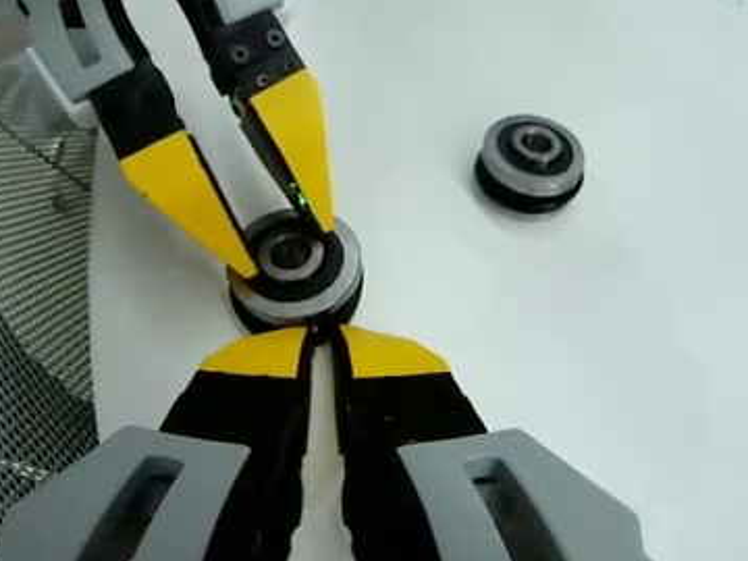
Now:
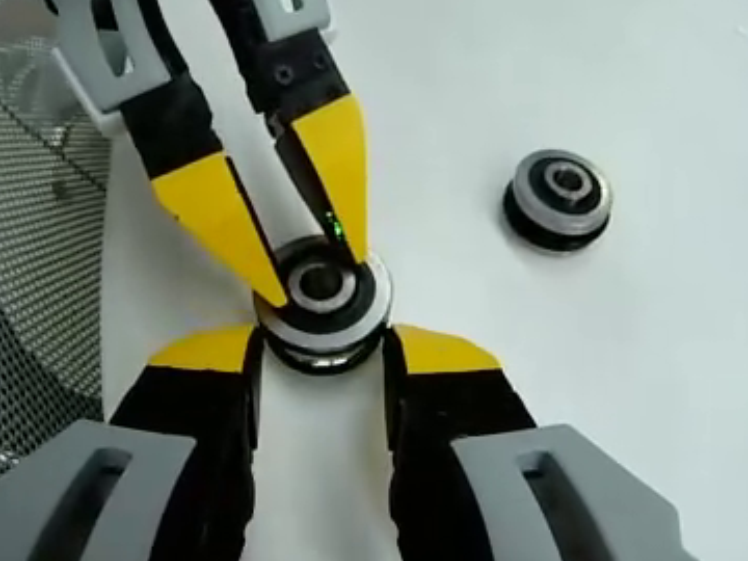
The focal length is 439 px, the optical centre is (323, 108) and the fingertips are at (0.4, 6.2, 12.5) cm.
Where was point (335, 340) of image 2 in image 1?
[306, 308]
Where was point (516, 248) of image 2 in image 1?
[488, 212]
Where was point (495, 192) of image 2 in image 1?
[466, 157]
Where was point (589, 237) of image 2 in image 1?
[562, 199]
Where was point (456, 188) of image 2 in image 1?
[426, 155]
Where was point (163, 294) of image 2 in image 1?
[148, 282]
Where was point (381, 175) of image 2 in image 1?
[346, 148]
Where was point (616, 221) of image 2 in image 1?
[590, 181]
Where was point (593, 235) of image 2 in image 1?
[567, 196]
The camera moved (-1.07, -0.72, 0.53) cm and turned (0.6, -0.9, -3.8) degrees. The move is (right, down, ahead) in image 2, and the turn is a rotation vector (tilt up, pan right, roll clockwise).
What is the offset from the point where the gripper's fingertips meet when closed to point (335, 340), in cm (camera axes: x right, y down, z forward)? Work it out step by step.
Match in image 1: (306, 308)
Lens distortion: too large to triangulate
Depth by eye: about 10.7 cm
Right of the camera: about 0.3 cm
Down from the camera: about 6.3 cm
From the fingertips = (right, down, depth) - fingertips = (0.3, 6.3, 10.7) - (0.4, 6.2, 12.5) = (-0.1, 0.1, -1.8) cm
Between the fingers? yes
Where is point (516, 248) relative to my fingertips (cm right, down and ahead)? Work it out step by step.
Match in image 1: (488, 212)
Lens distortion: too large to triangulate
Depth by eye: about 14.7 cm
Right of the camera: about 7.2 cm
Down from the camera: about 5.2 cm
From the fingertips = (right, down, depth) - fingertips = (7.2, 5.2, 14.7) - (0.4, 6.2, 12.5) = (6.8, -1.0, 2.2) cm
Between the fingers? no
